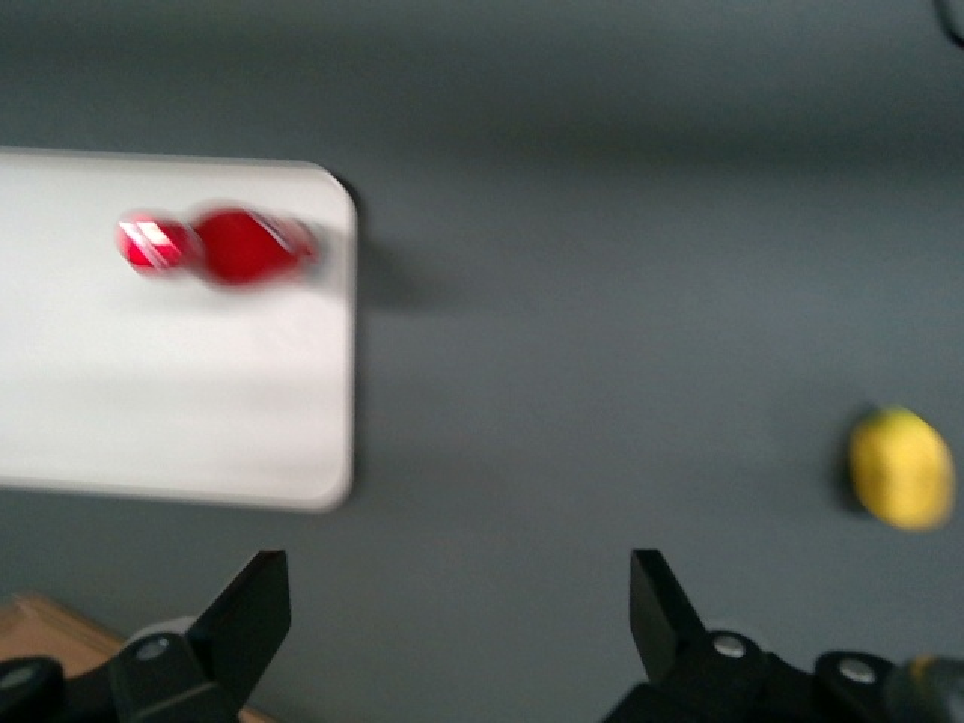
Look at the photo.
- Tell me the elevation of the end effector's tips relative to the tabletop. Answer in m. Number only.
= 0.302
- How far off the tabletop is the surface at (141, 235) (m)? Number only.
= 0.174
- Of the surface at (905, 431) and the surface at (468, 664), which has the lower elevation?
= surface at (468, 664)
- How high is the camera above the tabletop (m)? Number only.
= 0.446
